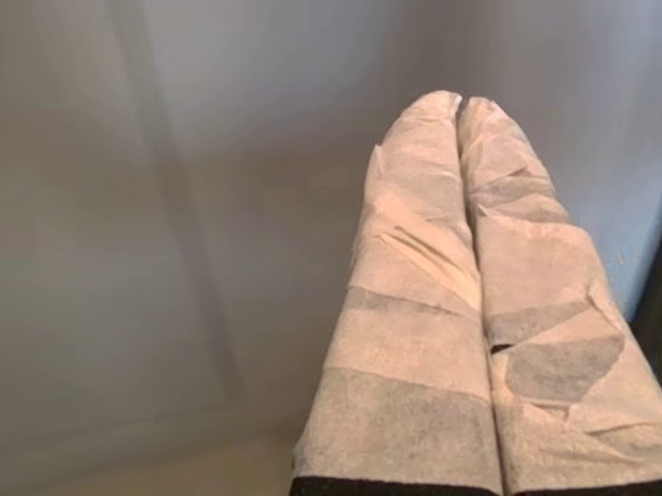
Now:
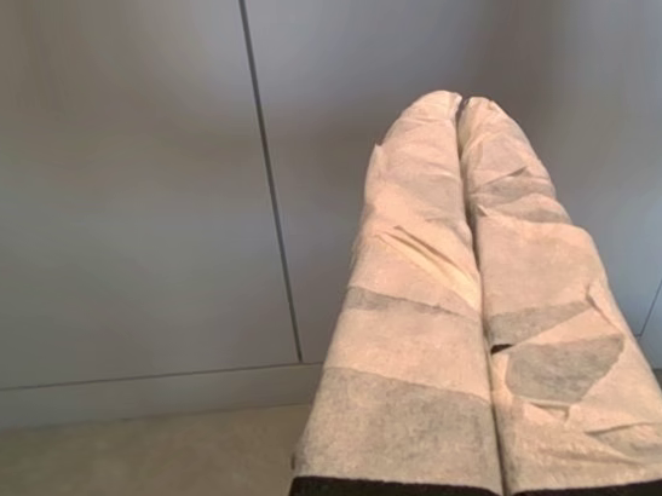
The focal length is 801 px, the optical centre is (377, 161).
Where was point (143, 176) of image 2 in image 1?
[50, 226]
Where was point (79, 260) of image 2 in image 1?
out of view
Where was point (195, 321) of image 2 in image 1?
[121, 369]
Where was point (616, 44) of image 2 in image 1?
[530, 55]
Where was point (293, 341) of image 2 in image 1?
[228, 379]
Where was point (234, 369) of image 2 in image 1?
[168, 414]
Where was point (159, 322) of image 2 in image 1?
[82, 374]
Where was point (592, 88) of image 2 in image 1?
[510, 101]
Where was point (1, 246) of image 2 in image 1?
out of view
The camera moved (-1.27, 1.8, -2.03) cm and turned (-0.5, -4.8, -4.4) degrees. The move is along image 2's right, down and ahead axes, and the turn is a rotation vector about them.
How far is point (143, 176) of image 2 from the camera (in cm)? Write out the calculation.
In image 1: (50, 226)
Lens distortion: small
Corrected for the turn = (50, 226) rotated by (0.5, 4.8, 4.4) degrees = (122, 195)
Disparity in x = 122 - 143 = -21 px
Pixels from centre = 122 - 377 = -255 px
Depth = (focal length * move right - pixels from centre * move ahead) / disparity = (801 * (-1.27) - (-255) * (-2.03)) / (-21) = (-1017.27 - 517.65) / (-21) = -1534.92 / (-21) = 73.1 cm
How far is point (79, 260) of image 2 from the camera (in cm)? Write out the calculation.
In image 1: out of view, so can't triangulate
Estimated depth ≈ 81.5 cm
